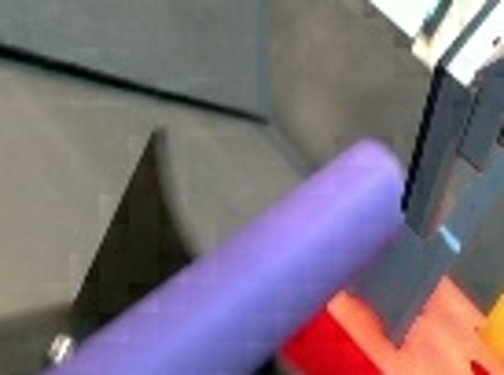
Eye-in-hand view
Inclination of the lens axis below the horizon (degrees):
18°
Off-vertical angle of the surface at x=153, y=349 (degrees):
55°
